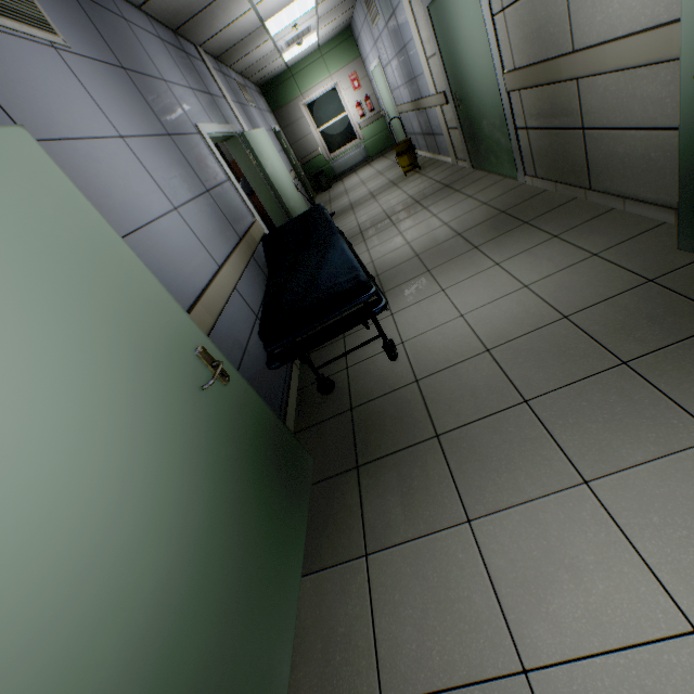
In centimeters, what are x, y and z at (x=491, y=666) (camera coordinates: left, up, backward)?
(-48, -105, -114)

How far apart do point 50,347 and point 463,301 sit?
2.58 metres

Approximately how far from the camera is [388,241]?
4773 mm

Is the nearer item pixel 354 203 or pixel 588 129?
pixel 588 129

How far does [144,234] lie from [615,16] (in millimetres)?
3095

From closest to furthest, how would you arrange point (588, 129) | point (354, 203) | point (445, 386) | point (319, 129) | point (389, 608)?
1. point (389, 608)
2. point (445, 386)
3. point (588, 129)
4. point (354, 203)
5. point (319, 129)

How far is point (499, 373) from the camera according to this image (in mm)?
2072

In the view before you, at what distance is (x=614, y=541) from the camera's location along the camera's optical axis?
1.24 m

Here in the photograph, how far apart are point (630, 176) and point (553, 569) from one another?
9.06ft

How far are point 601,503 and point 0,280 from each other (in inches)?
84.0

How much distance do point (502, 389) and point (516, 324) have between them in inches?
23.0

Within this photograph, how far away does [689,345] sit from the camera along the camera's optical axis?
1.66m

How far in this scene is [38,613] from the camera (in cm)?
78

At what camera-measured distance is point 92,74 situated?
7.25 ft

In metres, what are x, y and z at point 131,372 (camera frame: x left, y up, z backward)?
(0.77, -0.09, -1.23)

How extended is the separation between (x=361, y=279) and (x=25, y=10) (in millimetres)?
2290

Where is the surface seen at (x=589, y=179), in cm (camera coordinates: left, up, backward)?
(-209, 144, -299)

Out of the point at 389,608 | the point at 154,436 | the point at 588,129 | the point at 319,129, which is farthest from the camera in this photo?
the point at 319,129

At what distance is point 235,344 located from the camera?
94.5 inches

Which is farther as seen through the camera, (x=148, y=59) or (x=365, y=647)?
(x=148, y=59)

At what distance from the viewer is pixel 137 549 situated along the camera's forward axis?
1024mm

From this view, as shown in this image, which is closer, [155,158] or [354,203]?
[155,158]

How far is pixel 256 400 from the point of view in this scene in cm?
187
